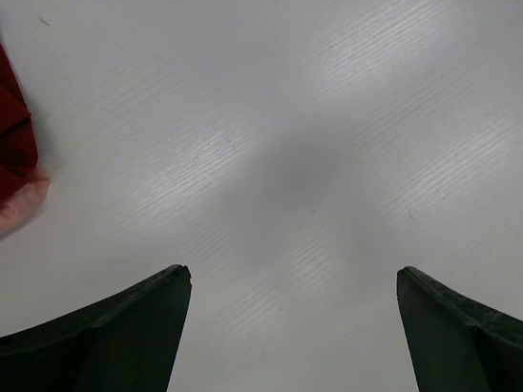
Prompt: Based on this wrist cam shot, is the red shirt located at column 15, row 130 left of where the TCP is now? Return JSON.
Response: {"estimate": true}

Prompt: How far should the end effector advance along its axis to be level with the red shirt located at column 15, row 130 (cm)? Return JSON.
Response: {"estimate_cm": 12.4}

